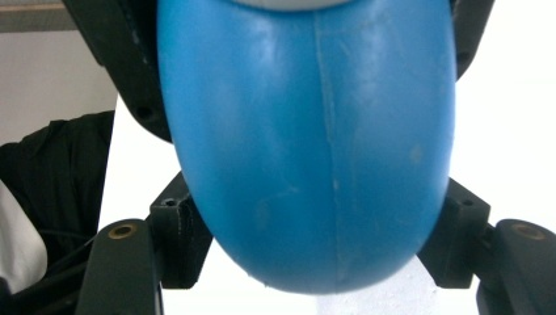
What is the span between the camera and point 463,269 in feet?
0.213

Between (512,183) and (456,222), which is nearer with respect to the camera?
(456,222)

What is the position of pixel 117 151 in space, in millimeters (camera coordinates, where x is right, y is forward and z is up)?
(-144, 255, 5)

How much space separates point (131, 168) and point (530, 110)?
343 millimetres

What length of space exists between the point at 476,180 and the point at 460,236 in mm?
197

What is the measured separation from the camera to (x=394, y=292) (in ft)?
0.660

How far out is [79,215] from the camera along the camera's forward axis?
0.367 m

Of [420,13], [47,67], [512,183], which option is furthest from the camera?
[47,67]

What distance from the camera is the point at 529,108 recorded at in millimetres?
238

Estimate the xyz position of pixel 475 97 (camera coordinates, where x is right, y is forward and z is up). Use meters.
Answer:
(0.171, 0.244, 0.051)

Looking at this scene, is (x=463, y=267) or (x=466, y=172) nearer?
(x=463, y=267)

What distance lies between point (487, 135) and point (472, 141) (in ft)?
0.043

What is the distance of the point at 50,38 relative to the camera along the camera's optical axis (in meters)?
1.089

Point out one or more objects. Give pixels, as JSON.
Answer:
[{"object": "blue bottle", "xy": [308, 131]}]

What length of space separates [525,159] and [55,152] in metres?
0.507

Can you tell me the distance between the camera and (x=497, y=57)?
0.256 metres

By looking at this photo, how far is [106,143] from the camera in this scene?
1.279 feet

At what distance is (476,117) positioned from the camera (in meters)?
0.239
